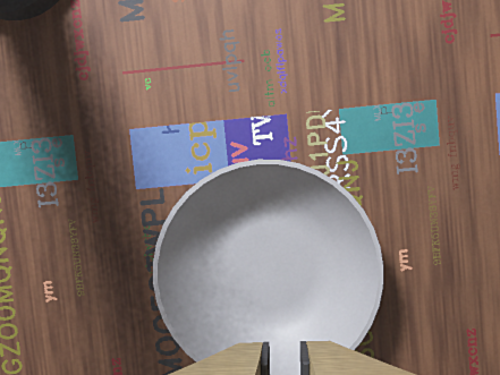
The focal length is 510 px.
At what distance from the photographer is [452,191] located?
339mm

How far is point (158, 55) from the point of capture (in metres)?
0.357

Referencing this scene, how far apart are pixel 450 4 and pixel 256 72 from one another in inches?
5.46

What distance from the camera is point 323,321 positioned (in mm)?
338

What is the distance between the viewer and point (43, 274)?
37.0 cm

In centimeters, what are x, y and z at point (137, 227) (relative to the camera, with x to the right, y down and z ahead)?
(-7.9, 2.8, 36.2)

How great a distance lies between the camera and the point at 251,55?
35.1 cm

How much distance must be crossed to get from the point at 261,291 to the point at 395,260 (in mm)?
96

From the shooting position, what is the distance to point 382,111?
343 millimetres

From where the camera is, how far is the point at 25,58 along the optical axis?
36.7 centimetres

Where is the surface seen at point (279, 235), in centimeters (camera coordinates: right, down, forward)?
(2.1, 3.3, 34.8)

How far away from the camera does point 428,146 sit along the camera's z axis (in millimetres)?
340

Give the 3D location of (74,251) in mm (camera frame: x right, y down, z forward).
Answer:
(-124, 45, 368)

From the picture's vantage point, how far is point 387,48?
34.1 centimetres
